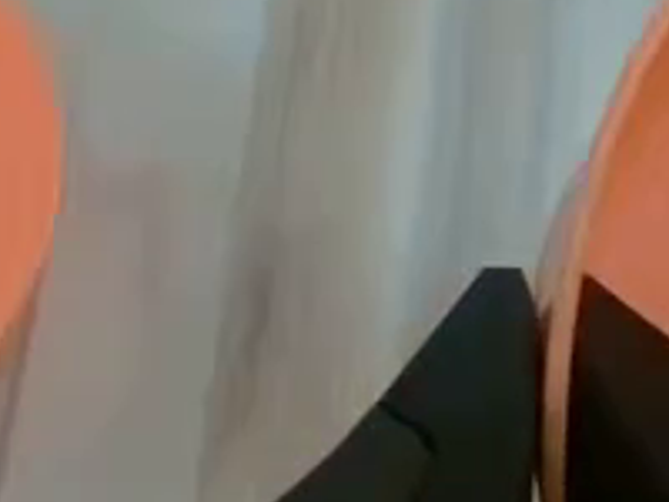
(1) distance from camera to the spot at pixel (476, 11), in m? Format: JSON
Solution: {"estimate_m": 0.290}
(2) distance from camera to the spot at pixel (433, 266), in m? Format: JSON
Solution: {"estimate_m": 0.278}
(3) distance from camera to the spot at pixel (597, 5), in m? Format: JSON
Solution: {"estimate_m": 0.292}
(4) distance from camera to the spot at pixel (510, 336), in m? Format: JSON
Solution: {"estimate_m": 0.089}
(5) distance from camera to the spot at pixel (516, 92), in m? Format: JSON
Solution: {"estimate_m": 0.287}
(6) distance from camera to the spot at pixel (329, 61), in m? Format: JSON
Solution: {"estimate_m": 0.286}
